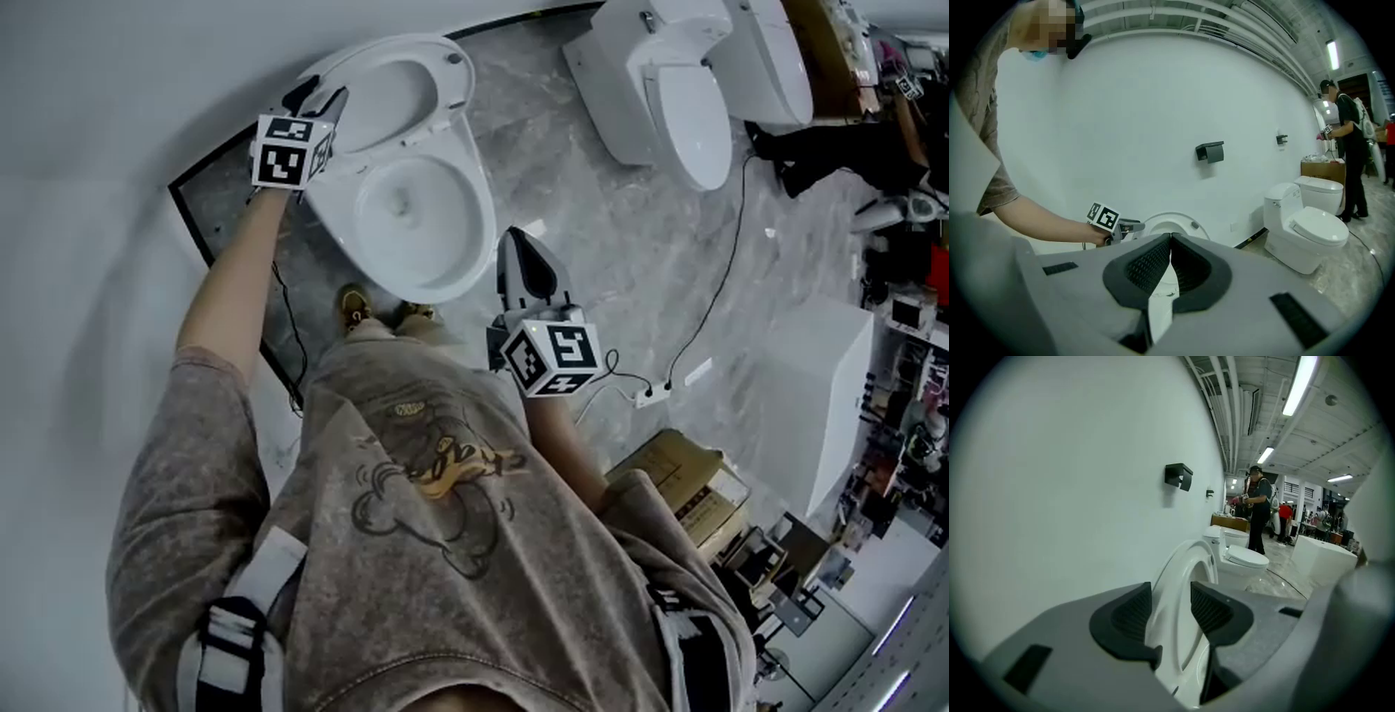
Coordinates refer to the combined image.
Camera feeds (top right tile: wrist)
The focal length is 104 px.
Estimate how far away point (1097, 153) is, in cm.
61.2
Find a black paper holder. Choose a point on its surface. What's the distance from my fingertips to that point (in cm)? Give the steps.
Where the fingertips would meet: pixel (1166, 228), depth ≈ 10.7 cm
Black paper holder: pixel (1210, 152), depth ≈ 63.2 cm
Ahead = object depth - fingertip depth = 63.2 - 10.7 = 52.5 cm
Right of the fingertips ≈ 24.9 cm
Down from the fingertips ≈ -21.9 cm
Total distance = sqrt(ahead^2 + right^2 + down^2) = sqrt(52.5^2 + 24.9^2 + (-21.9)^2) = 62.1 cm
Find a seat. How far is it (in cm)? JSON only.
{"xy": [1170, 224], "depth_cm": 43.0}
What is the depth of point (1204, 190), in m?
0.748
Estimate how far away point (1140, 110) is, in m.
0.632
